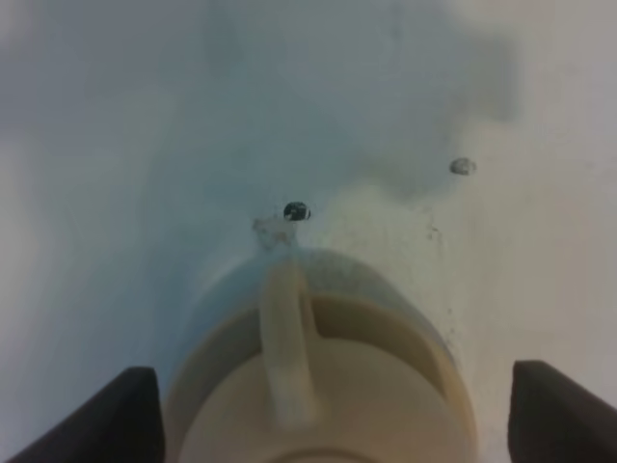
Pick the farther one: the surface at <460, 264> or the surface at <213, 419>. surface at <460, 264>
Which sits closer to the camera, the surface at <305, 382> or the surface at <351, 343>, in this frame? surface at <305, 382>
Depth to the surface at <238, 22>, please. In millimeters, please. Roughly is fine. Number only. 188
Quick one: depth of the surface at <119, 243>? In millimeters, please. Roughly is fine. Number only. 200
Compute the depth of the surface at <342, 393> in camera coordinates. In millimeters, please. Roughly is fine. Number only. 155
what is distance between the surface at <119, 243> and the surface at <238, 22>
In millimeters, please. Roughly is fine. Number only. 83
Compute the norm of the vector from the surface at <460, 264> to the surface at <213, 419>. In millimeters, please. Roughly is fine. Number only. 97
